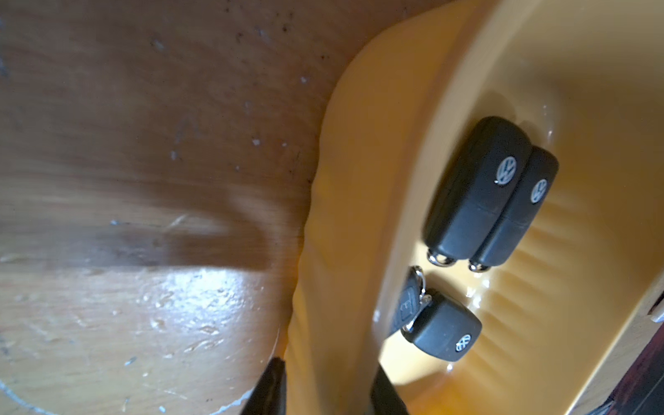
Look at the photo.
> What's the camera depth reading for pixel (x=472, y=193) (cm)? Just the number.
12.9
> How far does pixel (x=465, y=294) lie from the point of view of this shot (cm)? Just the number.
18.5
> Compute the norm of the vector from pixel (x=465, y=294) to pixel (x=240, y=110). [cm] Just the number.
17.1
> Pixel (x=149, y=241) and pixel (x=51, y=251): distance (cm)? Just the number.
2.6
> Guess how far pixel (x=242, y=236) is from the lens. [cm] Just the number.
10.6
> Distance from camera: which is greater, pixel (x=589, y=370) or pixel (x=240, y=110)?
pixel (x=589, y=370)
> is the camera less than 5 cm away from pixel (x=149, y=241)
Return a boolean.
False
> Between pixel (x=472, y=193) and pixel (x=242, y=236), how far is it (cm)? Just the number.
10.1
